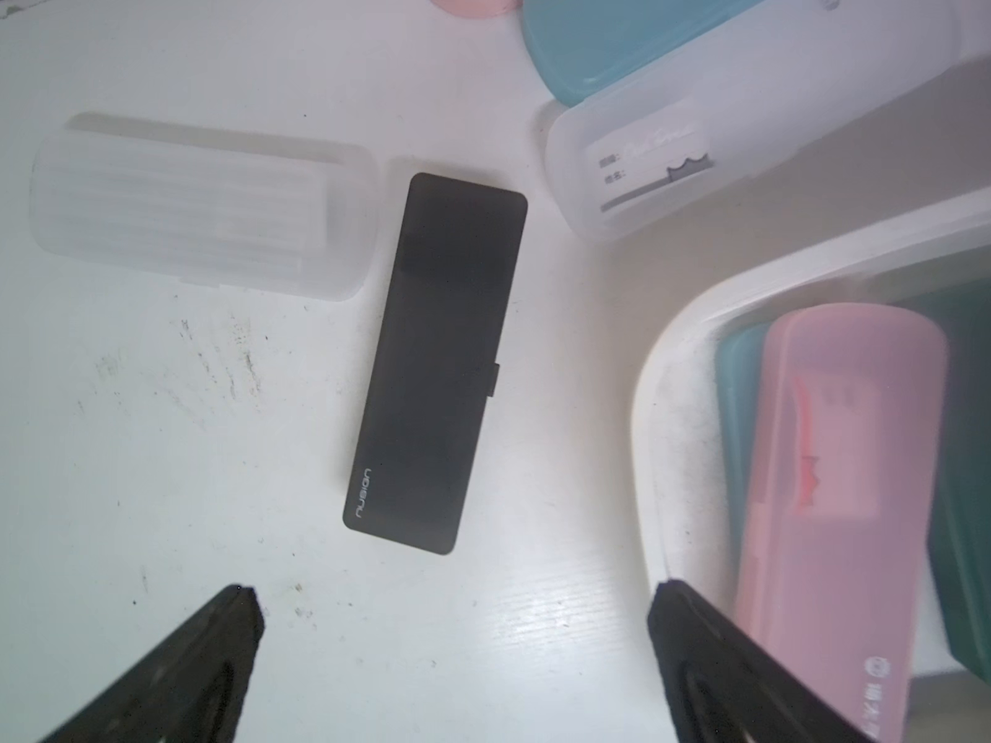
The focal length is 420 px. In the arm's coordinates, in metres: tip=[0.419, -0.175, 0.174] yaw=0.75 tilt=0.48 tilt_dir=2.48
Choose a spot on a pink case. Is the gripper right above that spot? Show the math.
Pink case: pixel (851, 391)
Going straight down, the gripper lands at: (482, 455)
Error right in the image ≈ 0.183 m
Error up in the image ≈ 0.039 m
Image right, in the arm's axes = (cos(yaw), sin(yaw)) = (cos(0.75), sin(0.75)) = (0.732, 0.682)
Image up, in the arm's axes = (-sin(yaw), cos(yaw)) = (-0.682, 0.732)
Move = error right × image right + error up × image up = 0.183 × (0.732, 0.682) + 0.039 × (-0.682, 0.732) = (0.107, 0.153) m
New position = tip + move = (0.419, -0.175) + (0.107, 0.153) = (0.526, -0.022) m
Distance to move = √(0.107² + 0.153²) = 0.187 m
Lined up (within 0.02 m)? 0.187 ≥ 0.02, so no
